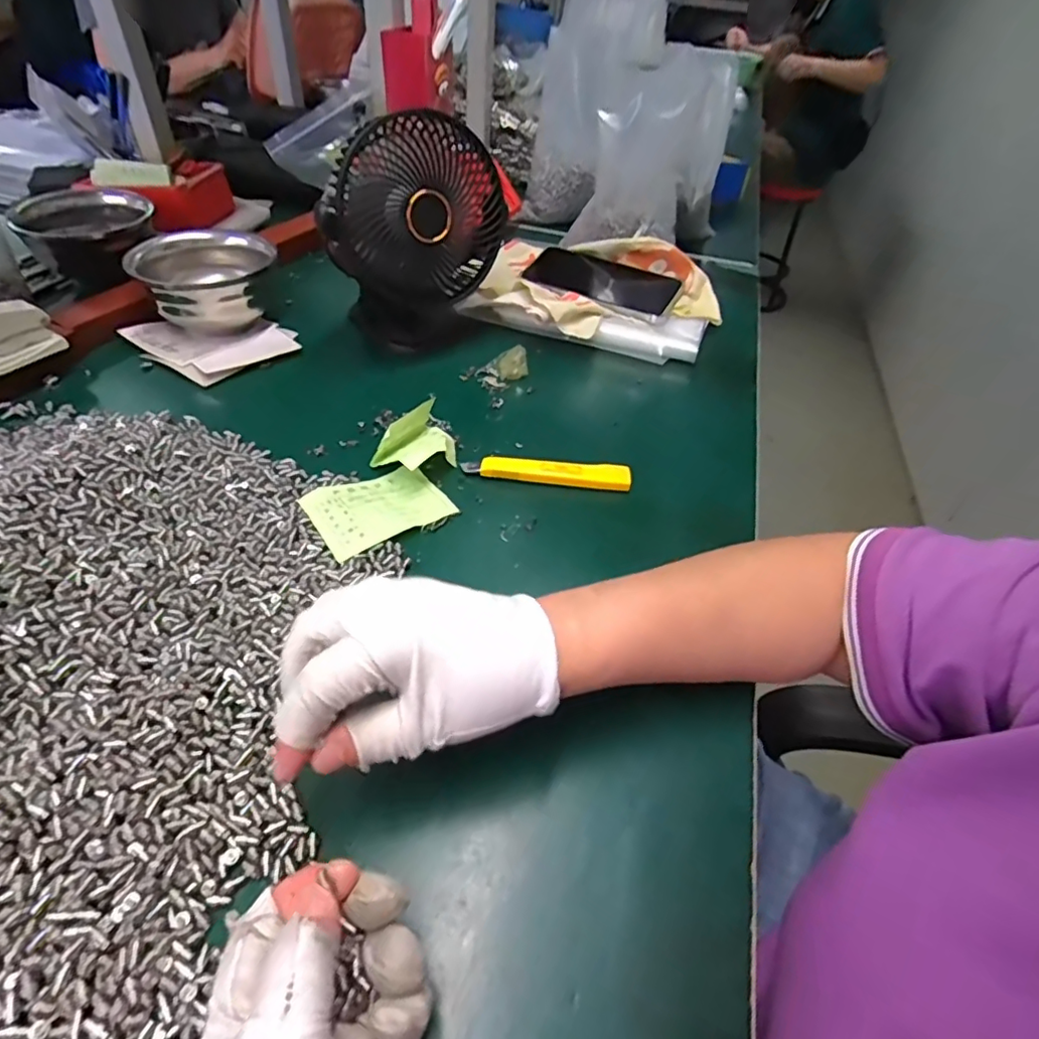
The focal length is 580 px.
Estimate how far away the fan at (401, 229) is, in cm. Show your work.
Opposite edges: (409, 109), (409, 351)
True span across the line of sight ≈ 21.9 cm
Apparent span = 351 - 109 = 242 px
Distance = focal length × true span / apparent span = 580 × 21.9 / 242 = 52.5 cm
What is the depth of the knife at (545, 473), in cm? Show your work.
Opposite edges: (458, 464), (631, 480)
True span across the line of sight ≈ 13.4 cm
Apparent span = √((631 - 458)² + (480 - 464)²) = 174 px
Distance = focal length × true span / apparent span = 580 × 13.4 / 174 = 44.7 cm
